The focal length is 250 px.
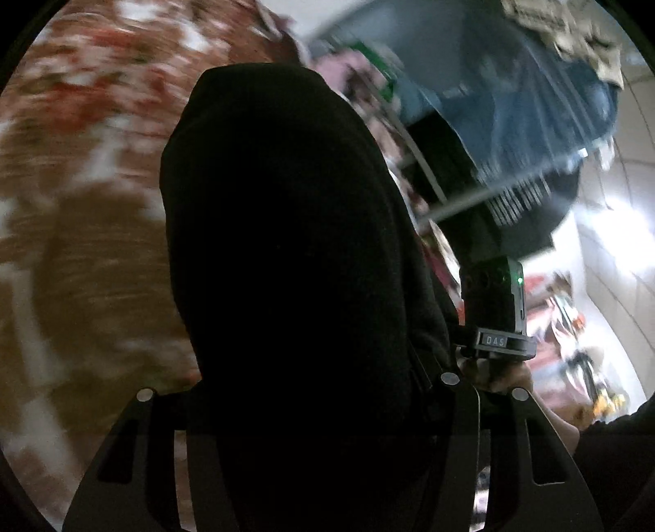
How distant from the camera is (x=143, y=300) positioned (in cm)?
20.9

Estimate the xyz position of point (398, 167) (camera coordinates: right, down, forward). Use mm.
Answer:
(226, -348, 784)

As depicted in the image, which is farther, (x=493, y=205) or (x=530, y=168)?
(x=493, y=205)

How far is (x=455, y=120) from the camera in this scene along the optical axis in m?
0.616

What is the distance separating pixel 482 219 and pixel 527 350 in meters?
0.768

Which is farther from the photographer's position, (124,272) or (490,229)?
(490,229)

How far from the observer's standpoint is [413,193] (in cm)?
82.4

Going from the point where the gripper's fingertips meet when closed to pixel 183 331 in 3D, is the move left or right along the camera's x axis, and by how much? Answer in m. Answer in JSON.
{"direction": "left", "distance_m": 0.163}

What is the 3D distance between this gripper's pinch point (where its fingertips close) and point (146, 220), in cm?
26.1

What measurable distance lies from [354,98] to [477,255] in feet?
2.293

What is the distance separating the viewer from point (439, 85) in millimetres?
599

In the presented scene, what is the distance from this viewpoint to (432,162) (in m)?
0.734

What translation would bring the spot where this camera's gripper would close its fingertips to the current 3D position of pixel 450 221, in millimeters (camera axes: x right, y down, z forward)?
(419, -206, 681)

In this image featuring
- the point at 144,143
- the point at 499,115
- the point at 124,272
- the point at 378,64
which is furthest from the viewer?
the point at 378,64

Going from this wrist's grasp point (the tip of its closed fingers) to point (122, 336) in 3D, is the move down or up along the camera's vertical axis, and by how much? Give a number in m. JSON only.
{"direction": "down", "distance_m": 0.031}

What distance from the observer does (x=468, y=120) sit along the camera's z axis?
1.963 ft

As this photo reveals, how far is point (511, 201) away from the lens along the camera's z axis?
2.210 feet

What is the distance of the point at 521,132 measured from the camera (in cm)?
53.1

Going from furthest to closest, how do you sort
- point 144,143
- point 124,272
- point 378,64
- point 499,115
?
point 378,64 > point 499,115 > point 144,143 > point 124,272

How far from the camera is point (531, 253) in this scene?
2.350ft

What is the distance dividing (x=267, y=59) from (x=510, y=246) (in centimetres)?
98.8

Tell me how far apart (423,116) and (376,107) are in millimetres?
165

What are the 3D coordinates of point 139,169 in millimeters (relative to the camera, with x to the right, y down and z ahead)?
(-250, -130, 236)

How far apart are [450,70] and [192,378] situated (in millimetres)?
1004

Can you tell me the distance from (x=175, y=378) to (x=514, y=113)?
3.286 feet

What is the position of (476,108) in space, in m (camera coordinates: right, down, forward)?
(0.454, -0.507, 0.571)

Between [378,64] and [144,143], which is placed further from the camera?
[378,64]
